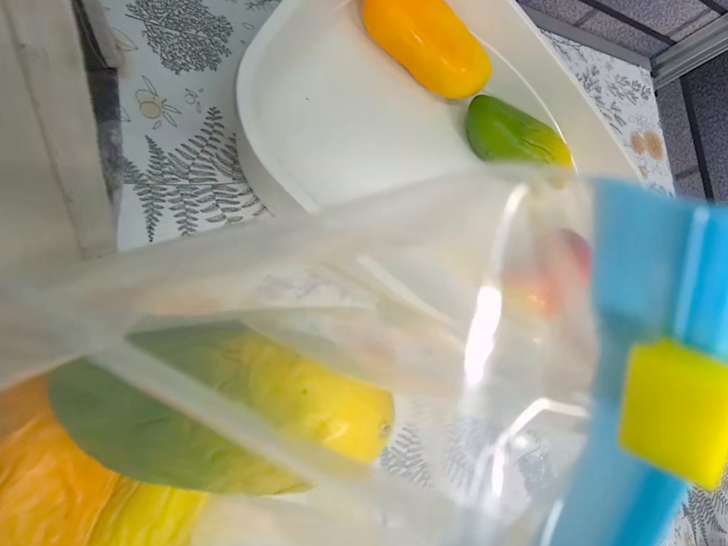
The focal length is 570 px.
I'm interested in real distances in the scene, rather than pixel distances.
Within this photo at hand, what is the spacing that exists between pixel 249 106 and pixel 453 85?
198 mm

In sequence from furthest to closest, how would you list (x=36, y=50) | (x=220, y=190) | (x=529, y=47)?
(x=529, y=47)
(x=220, y=190)
(x=36, y=50)

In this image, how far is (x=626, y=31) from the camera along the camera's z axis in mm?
716

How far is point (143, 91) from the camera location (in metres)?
0.407

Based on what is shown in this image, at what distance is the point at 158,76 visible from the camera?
41.3 centimetres

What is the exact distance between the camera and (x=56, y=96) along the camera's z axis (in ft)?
0.687

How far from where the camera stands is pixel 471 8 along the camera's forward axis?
487 millimetres

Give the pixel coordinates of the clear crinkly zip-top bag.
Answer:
[294, 290]

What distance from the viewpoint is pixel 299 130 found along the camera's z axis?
1.459 feet

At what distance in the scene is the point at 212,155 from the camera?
0.417 meters

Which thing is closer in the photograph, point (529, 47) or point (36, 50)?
point (36, 50)

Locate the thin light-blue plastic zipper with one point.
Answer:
[603,537]

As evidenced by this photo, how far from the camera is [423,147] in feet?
1.624

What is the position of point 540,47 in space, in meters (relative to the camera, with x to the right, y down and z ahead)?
(0.157, -0.191, 0.490)

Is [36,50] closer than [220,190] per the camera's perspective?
Yes

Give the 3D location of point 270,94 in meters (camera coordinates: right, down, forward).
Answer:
(-0.059, -0.118, 0.435)

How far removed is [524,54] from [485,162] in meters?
0.099

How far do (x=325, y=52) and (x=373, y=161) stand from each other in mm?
85

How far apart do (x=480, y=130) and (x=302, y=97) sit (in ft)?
0.488
